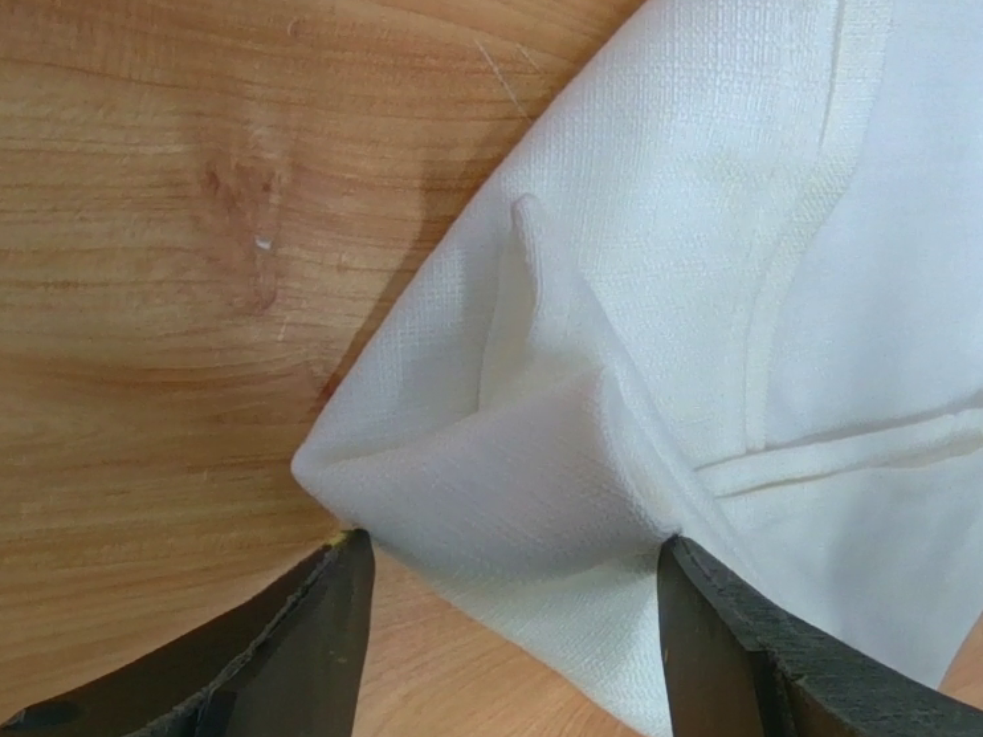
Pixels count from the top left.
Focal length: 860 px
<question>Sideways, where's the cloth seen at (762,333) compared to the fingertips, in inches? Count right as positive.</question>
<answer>2.3</answer>
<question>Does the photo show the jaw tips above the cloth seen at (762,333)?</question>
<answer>no</answer>
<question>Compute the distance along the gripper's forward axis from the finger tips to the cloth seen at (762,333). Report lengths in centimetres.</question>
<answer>7.1</answer>
